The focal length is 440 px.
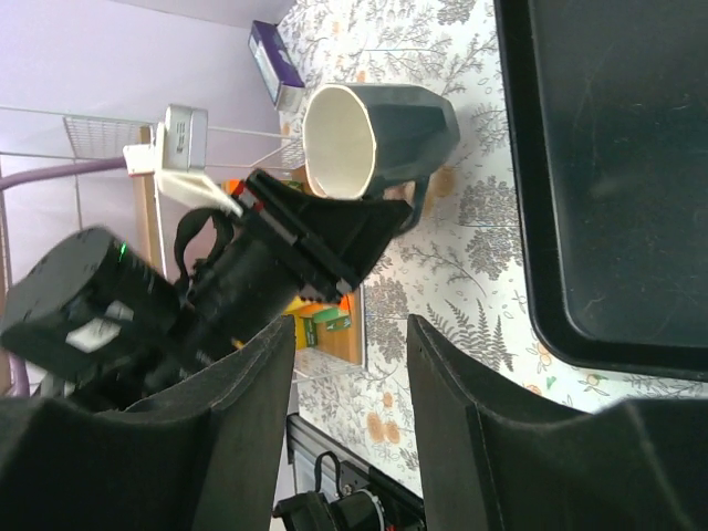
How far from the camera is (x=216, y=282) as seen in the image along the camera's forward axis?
26.3 cm

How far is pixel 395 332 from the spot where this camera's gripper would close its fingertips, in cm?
37.5

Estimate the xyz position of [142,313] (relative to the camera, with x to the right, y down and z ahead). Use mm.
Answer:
(-107, 22, 217)

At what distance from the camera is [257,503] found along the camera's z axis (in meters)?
0.093

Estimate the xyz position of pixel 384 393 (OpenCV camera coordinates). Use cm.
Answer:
(3.8, 15.4, 54.7)

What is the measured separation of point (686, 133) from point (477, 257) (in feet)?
0.596

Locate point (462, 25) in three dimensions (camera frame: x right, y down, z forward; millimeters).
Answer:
(100, -224, 395)

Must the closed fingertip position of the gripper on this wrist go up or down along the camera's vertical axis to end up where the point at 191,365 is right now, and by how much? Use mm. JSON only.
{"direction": "down", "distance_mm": 35}

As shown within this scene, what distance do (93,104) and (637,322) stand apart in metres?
0.777

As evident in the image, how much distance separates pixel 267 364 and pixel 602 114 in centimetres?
29.8

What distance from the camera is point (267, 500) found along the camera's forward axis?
0.341 feet

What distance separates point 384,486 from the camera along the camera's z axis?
0.549m

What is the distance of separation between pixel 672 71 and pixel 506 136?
0.405ft

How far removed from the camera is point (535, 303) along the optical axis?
32.3 cm

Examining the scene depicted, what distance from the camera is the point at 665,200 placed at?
26.3 cm

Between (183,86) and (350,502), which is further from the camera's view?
(183,86)

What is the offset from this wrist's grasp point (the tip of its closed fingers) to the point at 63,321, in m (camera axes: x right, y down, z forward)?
(-0.130, 0.004, 0.046)

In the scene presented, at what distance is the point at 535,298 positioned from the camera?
323 millimetres

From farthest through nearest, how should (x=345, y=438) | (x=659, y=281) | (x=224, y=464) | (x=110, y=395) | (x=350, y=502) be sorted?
(x=345, y=438)
(x=350, y=502)
(x=659, y=281)
(x=110, y=395)
(x=224, y=464)

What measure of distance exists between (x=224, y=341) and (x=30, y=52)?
0.678 m

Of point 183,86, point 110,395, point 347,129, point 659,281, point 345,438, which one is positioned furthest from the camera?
point 183,86

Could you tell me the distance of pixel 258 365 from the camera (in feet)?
0.323

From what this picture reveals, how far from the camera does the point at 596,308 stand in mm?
304

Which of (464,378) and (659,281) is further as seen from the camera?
(659,281)

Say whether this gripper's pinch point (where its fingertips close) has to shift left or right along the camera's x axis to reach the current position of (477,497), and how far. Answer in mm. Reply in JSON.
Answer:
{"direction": "right", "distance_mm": 20}

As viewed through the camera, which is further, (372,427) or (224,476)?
(372,427)

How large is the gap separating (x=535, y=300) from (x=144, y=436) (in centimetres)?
31.9
